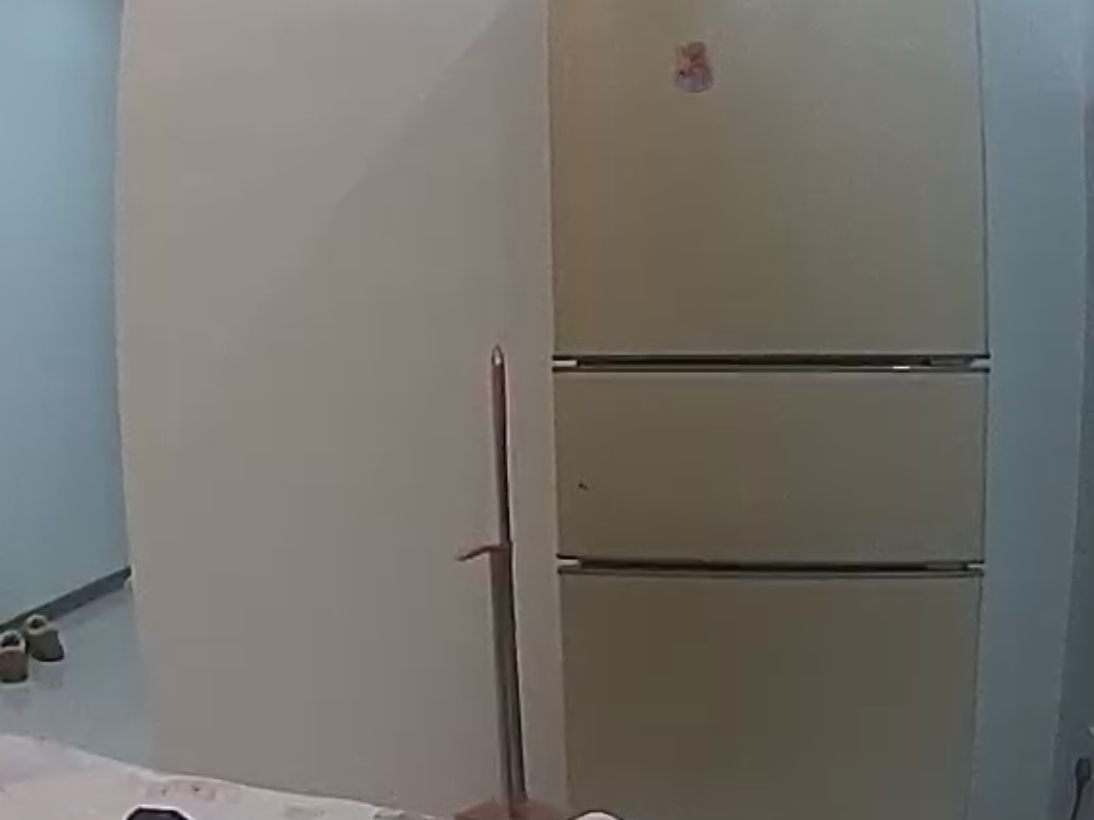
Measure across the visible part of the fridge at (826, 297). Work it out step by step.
Actual size ~ 51.2 cm
Opposite edges: (555, 301), (985, 296)
Size in the image = sqrt((985 - 555)**2 + (301 - 296)**2) = 430 px
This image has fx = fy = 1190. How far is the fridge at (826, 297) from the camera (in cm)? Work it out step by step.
Depth = focal length * actual size / size in the image = 1190 * 51.2 / 430 = 141.7 cm
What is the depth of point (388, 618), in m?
2.02
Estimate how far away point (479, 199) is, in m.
1.89
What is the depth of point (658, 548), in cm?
143.8
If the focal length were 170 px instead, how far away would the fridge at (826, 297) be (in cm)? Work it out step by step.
Depth = focal length * actual size / size in the image = 170 * 51.2 / 430 = 20.2 cm
